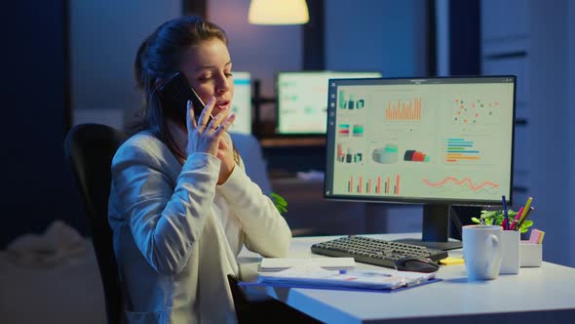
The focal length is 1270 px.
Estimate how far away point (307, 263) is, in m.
2.879
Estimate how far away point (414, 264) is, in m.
2.812
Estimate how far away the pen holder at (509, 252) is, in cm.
279.2
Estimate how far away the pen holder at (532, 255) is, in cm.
288.3
